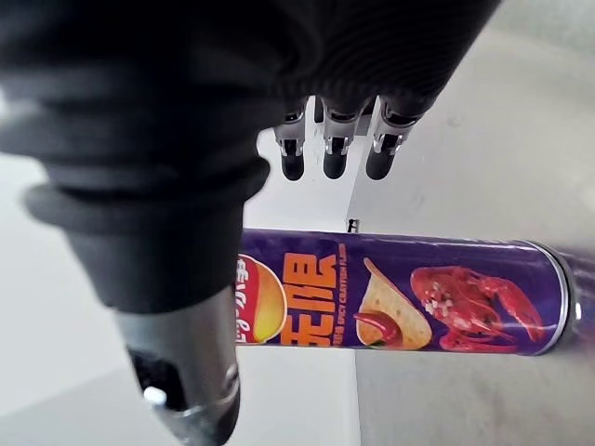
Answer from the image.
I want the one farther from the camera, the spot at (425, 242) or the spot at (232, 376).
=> the spot at (425, 242)
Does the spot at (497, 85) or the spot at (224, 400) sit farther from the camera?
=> the spot at (497, 85)
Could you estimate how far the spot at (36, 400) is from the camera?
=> 544 millimetres
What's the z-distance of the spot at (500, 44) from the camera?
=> 225 millimetres
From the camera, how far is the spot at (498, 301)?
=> 135 millimetres
